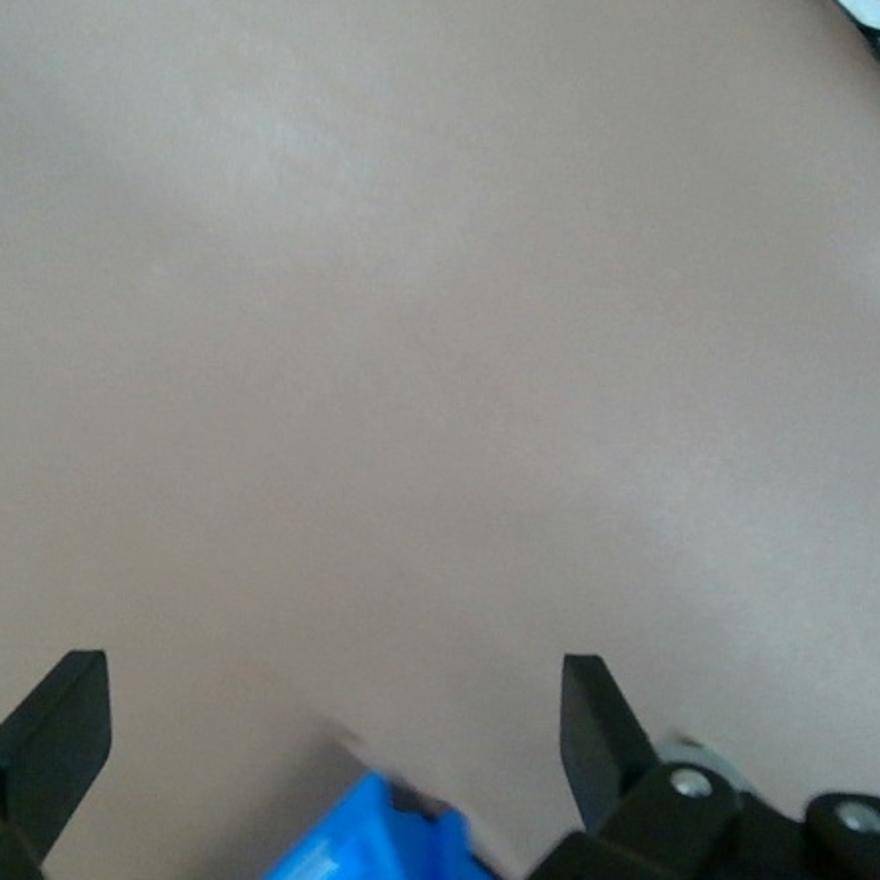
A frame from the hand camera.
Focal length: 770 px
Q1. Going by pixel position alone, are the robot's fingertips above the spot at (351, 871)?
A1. yes

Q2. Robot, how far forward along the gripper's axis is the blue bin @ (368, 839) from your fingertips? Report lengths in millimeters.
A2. ~281 millimetres

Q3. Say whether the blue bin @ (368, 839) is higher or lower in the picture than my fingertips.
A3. lower

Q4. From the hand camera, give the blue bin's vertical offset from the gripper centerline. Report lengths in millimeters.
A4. down: 223 millimetres

